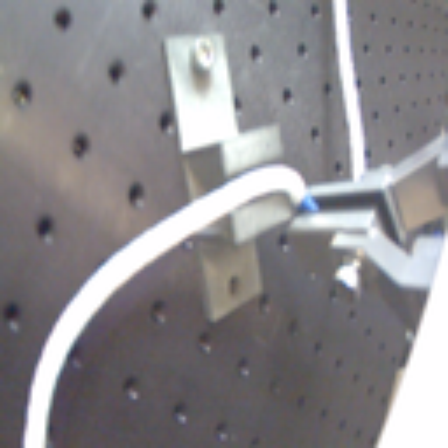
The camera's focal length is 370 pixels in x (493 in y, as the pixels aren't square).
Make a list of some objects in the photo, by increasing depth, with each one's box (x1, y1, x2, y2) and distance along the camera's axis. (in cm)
1. silver metal bracket: [164, 35, 294, 322], 12.1 cm
2. white cable: [24, 164, 304, 448], 12.5 cm
3. metal screw: [192, 38, 214, 74], 14.0 cm
4. white cable: [332, 0, 368, 182], 19.1 cm

